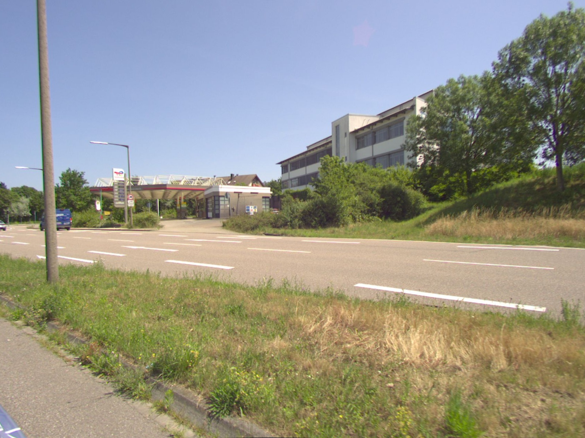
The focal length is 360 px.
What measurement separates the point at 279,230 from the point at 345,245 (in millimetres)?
10459

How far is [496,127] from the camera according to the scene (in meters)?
22.4

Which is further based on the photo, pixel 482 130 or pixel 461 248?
pixel 482 130

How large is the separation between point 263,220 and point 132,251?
38.6 feet

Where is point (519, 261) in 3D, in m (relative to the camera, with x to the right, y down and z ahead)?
(5.87, 1.09, 9.82)

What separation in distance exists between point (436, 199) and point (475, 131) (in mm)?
11250

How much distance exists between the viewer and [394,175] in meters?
43.7

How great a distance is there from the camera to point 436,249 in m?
12.9

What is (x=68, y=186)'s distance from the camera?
59.2 m

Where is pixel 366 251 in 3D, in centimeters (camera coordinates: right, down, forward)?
(265, 113, 1325)

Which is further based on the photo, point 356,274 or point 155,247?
point 155,247

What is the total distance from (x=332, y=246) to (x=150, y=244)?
10.7m

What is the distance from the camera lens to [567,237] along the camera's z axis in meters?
14.1

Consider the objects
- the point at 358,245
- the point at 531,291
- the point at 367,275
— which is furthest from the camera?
the point at 358,245

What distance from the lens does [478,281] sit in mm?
7426

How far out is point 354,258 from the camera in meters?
11.4

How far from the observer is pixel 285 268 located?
32.0 feet

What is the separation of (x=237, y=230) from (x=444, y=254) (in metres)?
18.9

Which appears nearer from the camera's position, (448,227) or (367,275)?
(367,275)

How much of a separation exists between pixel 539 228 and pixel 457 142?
62.6 ft

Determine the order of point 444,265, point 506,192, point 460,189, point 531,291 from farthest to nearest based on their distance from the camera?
point 460,189 > point 506,192 > point 444,265 > point 531,291

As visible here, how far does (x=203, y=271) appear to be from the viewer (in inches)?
386

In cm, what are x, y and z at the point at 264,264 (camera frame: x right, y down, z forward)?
(-82, 130, 1067)
